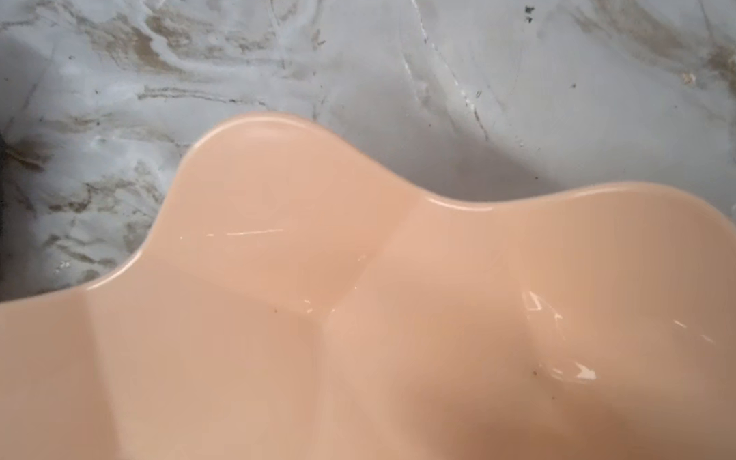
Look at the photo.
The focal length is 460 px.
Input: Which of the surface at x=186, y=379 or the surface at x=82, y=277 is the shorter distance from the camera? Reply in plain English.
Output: That's the surface at x=186, y=379.
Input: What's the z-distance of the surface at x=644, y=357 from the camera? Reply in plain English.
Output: Somewhere near 9.9cm.
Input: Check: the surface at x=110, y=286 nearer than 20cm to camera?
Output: Yep.
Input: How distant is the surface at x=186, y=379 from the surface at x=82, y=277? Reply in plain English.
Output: Looks like 8.1cm.
